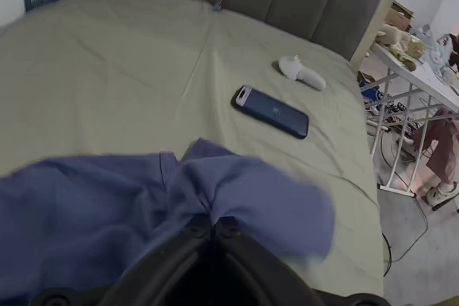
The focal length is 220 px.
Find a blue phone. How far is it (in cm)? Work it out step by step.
Pixel: (256, 104)
Opposite edges: (235, 93), (307, 130)
Size in pixels = √((307 − 235)² + (130 − 93)²) = 81 px
Physical size ≈ 15.1 cm
Distance from the camera = focal length × physical size / size in pixels = 220 × 15.1 / 81 = 41.0 cm
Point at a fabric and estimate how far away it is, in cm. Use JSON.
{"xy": [69, 222], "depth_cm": 18.6}
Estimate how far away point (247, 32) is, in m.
0.622
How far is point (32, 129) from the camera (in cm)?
25.4
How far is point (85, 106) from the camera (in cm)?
30.9
